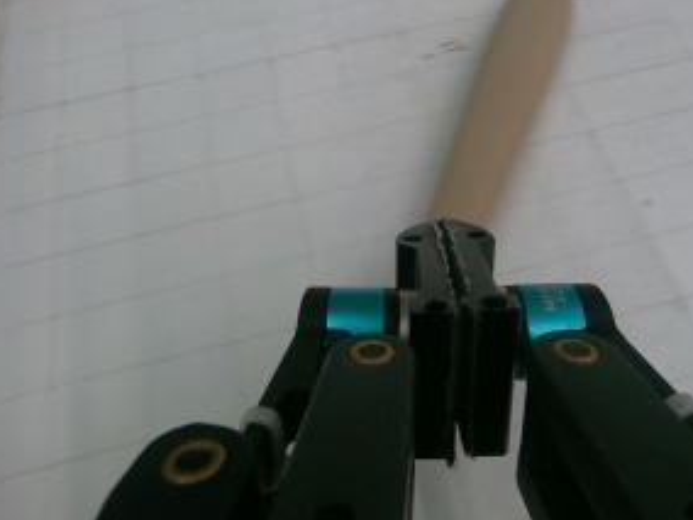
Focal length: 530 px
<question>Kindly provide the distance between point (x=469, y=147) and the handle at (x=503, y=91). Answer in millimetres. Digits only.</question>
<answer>25</answer>
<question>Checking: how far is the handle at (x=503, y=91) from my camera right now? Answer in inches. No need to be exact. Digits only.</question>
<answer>7</answer>
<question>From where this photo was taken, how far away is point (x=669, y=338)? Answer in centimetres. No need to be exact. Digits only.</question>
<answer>13</answer>
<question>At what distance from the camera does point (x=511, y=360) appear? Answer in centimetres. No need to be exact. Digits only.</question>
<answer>7</answer>
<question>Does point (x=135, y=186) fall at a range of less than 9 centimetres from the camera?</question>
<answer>No.</answer>
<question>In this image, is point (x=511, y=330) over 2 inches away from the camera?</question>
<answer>Yes.</answer>
